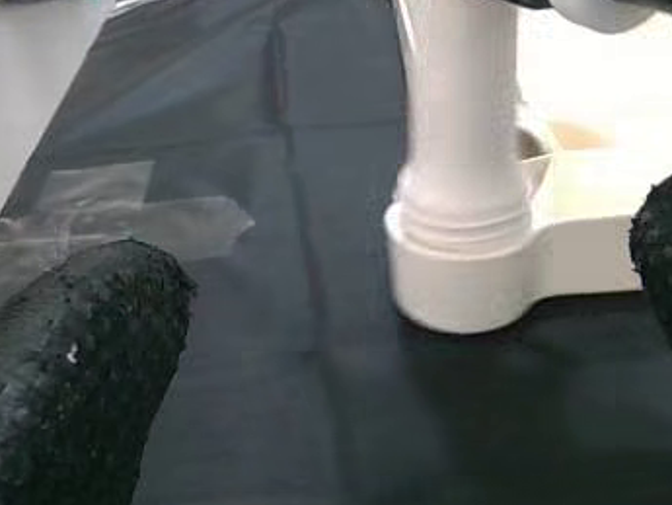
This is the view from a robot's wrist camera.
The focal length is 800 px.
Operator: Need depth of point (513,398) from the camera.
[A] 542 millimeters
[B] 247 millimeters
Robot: [B] 247 millimeters
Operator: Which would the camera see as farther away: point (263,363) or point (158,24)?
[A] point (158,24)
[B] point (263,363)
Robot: [A] point (158,24)
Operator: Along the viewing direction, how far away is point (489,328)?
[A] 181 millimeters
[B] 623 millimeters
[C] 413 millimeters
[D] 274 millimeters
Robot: [D] 274 millimeters
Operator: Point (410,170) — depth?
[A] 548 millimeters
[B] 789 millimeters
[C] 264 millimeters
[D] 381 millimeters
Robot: [C] 264 millimeters
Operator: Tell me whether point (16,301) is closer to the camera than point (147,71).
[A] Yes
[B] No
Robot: [A] Yes
